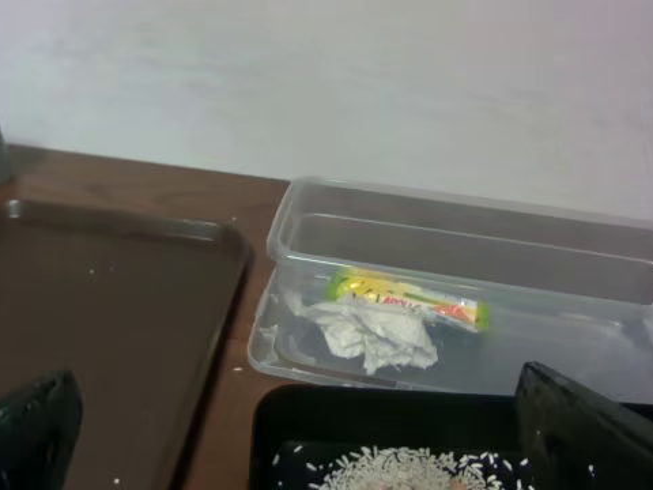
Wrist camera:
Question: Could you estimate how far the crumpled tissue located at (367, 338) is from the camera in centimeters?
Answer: ~31.1 cm

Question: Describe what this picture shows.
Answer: A clear plastic container holding a colourful wrapper and a crumpled white tissue sits on a table near a brown tray and a black tray with white rice-like grains, with dark gripper fingers at the edges.

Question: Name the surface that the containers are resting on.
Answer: A brown wood-look tabletop

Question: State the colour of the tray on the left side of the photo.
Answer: The tray on the left is dark brown.

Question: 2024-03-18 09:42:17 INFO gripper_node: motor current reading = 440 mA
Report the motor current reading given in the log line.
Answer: The motor current reading is 440 mA.

